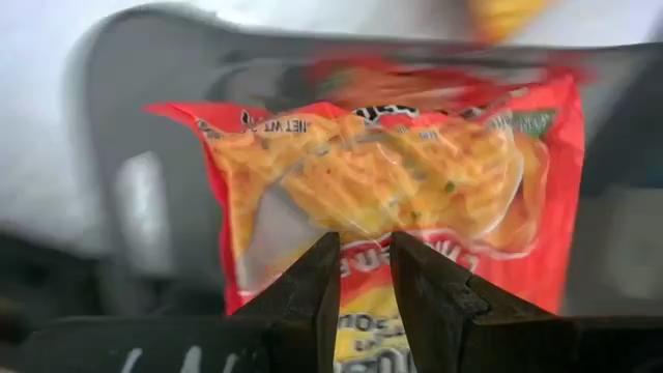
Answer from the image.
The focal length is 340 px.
> If you covered the half of the photo that does show the part of the grey tray at column 136, row 155, which half would stay visible, left or right?
A) left
B) right
B) right
> What sign is the grey tray at column 136, row 155's horizontal offset from centre if rightward counts as positive, negative or positive?
A) negative
B) positive
A) negative
